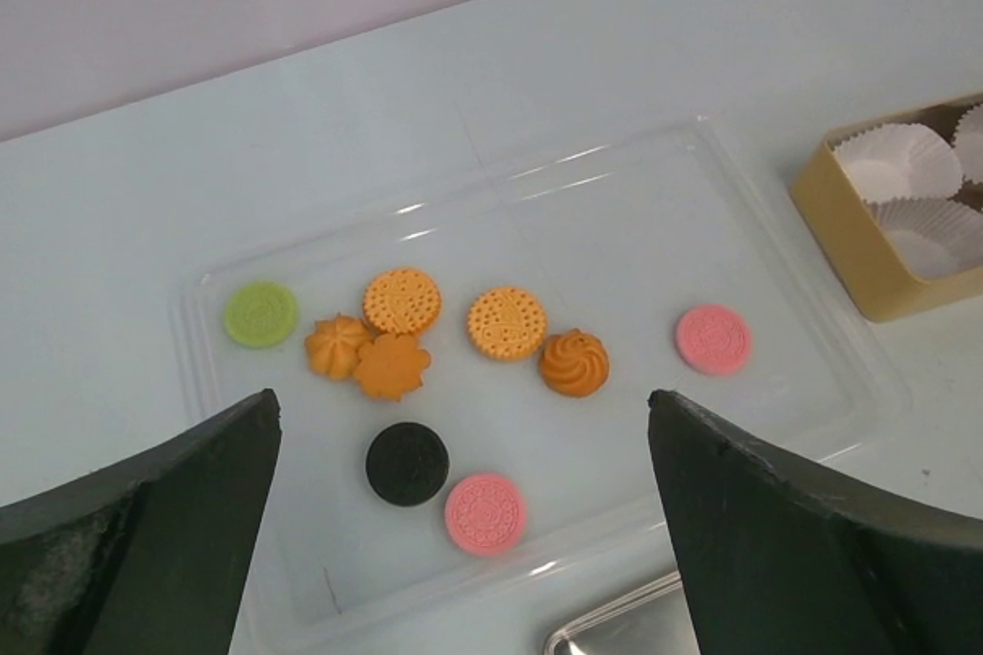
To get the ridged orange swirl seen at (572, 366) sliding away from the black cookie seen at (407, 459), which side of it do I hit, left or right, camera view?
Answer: left
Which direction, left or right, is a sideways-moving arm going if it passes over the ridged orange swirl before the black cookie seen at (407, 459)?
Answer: left
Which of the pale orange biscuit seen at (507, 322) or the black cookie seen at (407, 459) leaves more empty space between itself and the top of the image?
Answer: the black cookie
